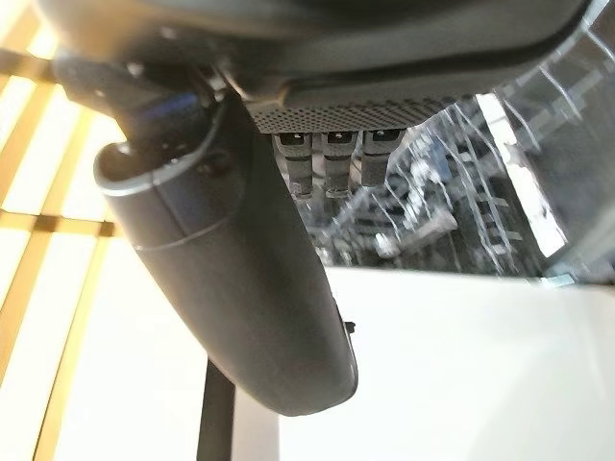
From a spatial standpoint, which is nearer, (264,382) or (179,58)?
(179,58)

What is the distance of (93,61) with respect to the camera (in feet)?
0.150

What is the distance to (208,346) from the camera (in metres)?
0.076

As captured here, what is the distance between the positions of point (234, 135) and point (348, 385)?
3.54 inches

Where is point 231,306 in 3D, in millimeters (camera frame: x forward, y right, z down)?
(66, -17, 15)

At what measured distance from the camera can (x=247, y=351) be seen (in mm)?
75

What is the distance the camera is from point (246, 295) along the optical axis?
0.213 ft

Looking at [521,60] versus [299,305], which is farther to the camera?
[299,305]

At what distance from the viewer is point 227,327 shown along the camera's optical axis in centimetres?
6.9

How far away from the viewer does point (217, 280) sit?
0.062 meters

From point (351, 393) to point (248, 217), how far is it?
8.4 centimetres

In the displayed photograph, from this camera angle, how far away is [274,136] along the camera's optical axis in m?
0.120

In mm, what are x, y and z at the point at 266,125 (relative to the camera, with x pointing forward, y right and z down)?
(83, -11, -33)

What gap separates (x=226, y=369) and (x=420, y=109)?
8.6 centimetres

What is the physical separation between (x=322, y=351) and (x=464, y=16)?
0.263 feet

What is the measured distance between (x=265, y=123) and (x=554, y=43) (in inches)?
2.46

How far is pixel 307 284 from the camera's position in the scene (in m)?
0.076

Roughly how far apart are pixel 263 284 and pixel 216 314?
13mm

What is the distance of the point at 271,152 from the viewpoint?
6.6 cm

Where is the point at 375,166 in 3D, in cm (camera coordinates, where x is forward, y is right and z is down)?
(14.3, 3.4, -3.7)
